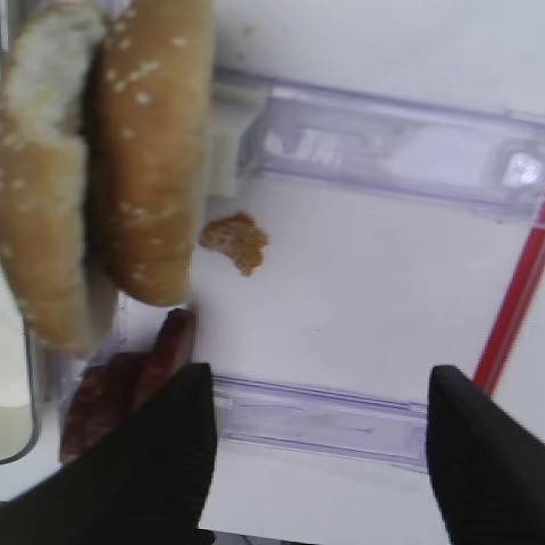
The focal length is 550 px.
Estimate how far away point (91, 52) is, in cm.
12.1
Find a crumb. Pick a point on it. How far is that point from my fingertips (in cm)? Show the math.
Where the fingertips would meet: pixel (321, 408), depth ~ 11.9 cm
Crumb: pixel (234, 237), depth ~ 21.2 cm
Ahead = object depth - fingertip depth = 21.2 - 11.9 = 9.3 cm
Right of the fingertips ~ -3.3 cm
Down from the fingertips ~ -4.0 cm
Total distance = sqrt(ahead**2 + right**2 + down**2) = sqrt(9.3**2 + (-3.3)**2 + (-4.0)**2) = 10.6 cm
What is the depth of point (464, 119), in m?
0.187
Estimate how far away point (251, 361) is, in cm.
24.1
